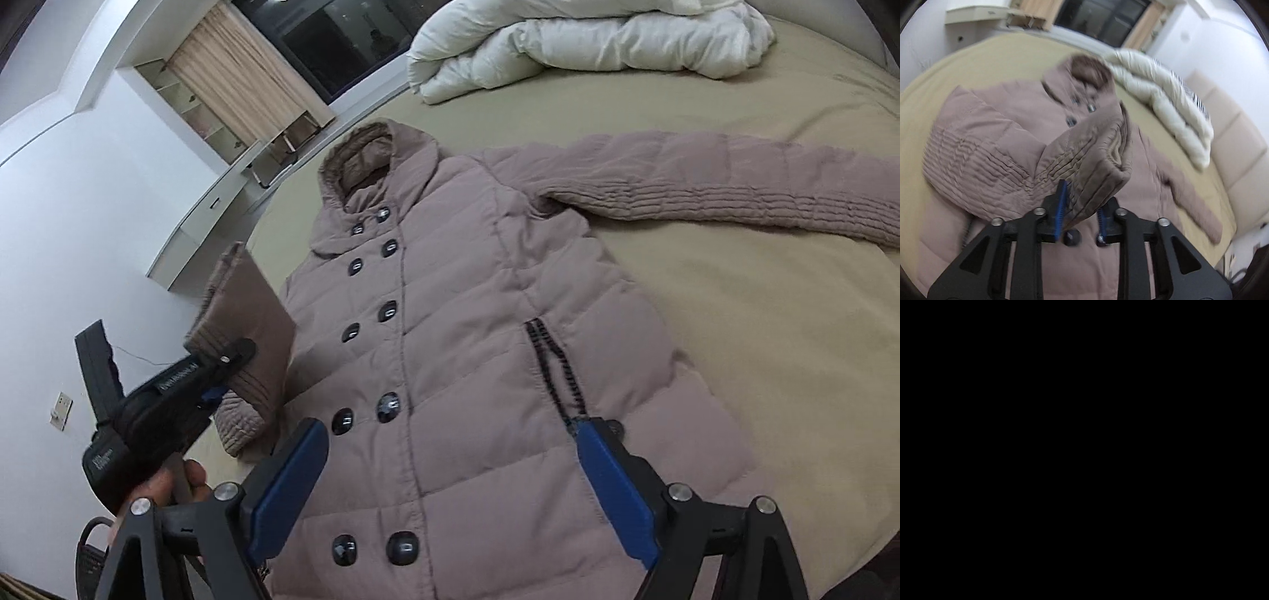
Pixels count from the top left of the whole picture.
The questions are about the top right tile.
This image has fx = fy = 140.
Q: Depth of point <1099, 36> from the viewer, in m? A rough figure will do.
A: Around 2.22 metres.
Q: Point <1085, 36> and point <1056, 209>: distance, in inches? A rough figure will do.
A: Roughly 123 inches in a straight line.
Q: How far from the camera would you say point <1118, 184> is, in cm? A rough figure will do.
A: Roughly 8 centimetres from the viewpoint.
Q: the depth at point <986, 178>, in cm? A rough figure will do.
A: I'd estimate 12 centimetres.
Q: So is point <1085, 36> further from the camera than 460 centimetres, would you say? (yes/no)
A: no
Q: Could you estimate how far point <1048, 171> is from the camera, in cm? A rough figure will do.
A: That's 14 centimetres.
